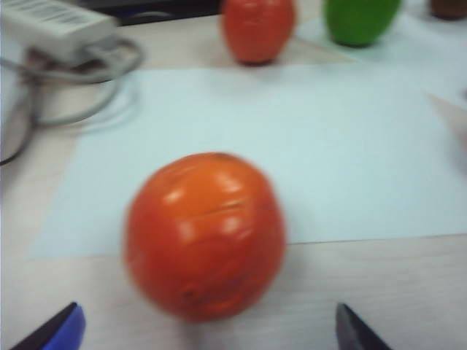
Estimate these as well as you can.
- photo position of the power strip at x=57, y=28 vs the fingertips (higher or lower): higher
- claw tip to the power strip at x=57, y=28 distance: 12.5 in
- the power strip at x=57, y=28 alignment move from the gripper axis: 6.4 in left and 1.9 in up
